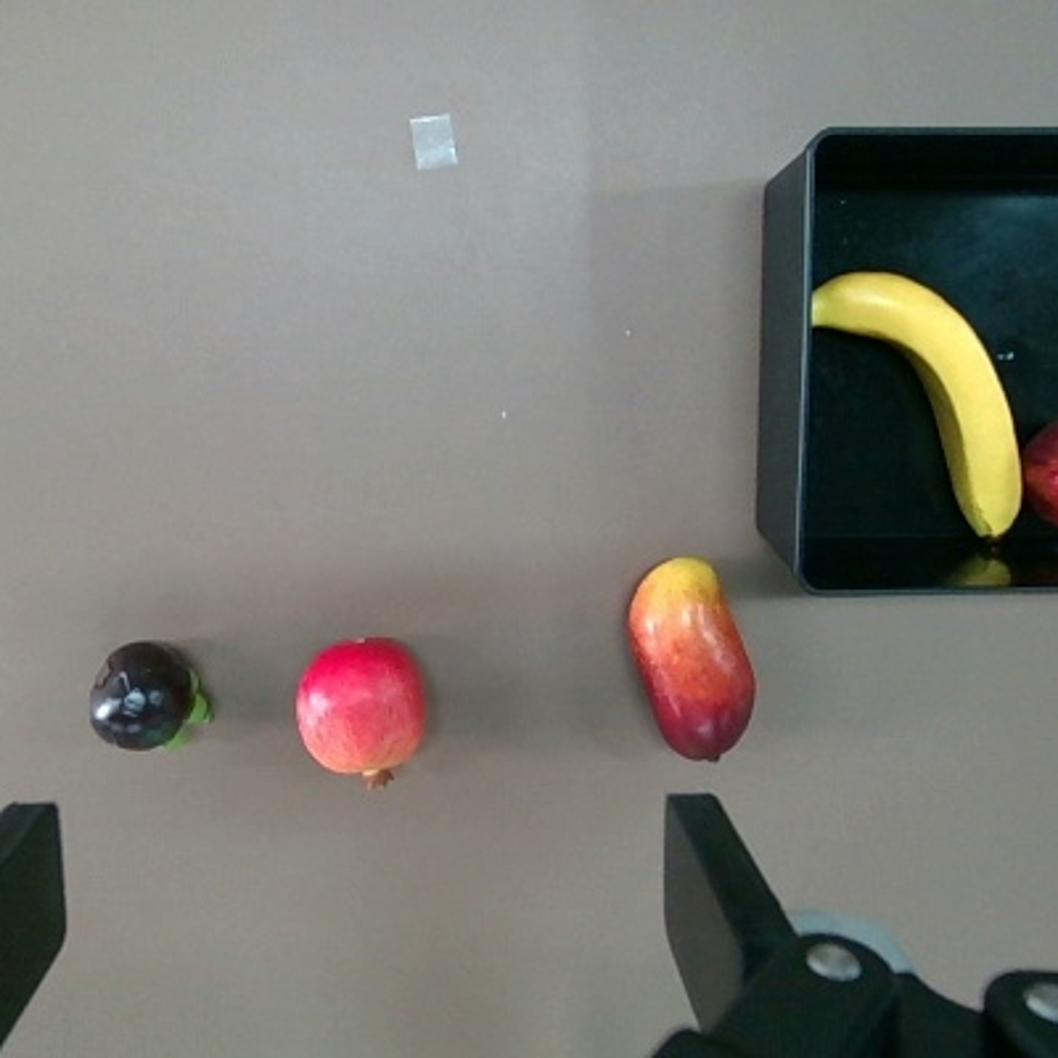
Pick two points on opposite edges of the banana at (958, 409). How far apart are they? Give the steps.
True size ≈ 16.1 cm
Edges: (852, 273), (1019, 488)
Size in the image = √((1019 - 852)² + (488 - 273)²) = 272 px
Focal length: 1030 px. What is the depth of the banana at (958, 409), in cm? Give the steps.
Distance from the camera = focal length × true size / size in the image = 1030 × 16.1 / 272 = 61.0 cm
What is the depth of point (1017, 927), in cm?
65.8
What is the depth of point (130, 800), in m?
0.650
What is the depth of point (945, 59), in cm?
60.1
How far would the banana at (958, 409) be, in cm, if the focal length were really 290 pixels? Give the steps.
Distance from the camera = focal length × true size / size in the image = 290 × 16.1 / 272 = 17.2 cm
